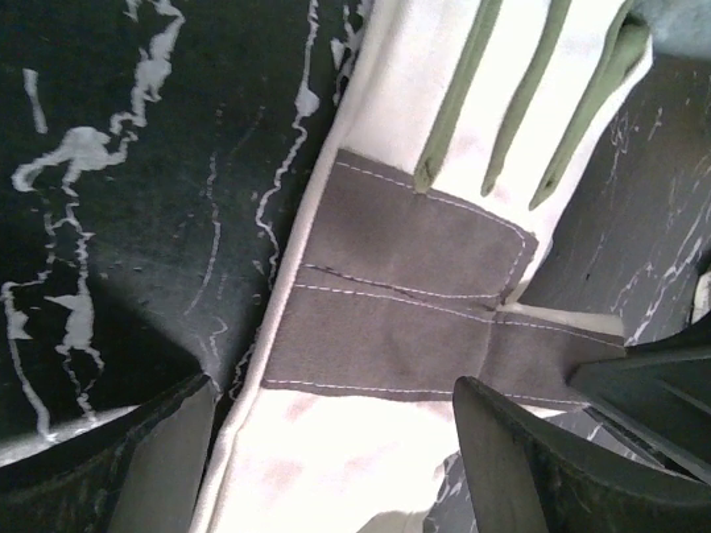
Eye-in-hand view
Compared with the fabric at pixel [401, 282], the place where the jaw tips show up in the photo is lower.
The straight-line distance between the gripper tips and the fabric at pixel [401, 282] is 1.8 in.
